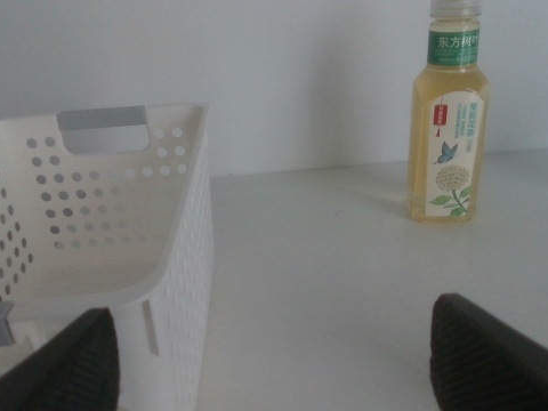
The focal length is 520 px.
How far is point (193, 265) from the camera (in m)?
0.30
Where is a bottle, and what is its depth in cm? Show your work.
Pixel: (451, 83)
Endpoints: (413, 108), (485, 113)
Apparent size = sqrt((485 - 413)^2 + (113 - 108)^2) = 72 px
Actual size ≈ 5.9 cm
Depth = focal length * actual size / apparent size = 520 * 5.9 / 72 = 42.6 cm
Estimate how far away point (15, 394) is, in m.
0.08
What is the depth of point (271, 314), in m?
0.39
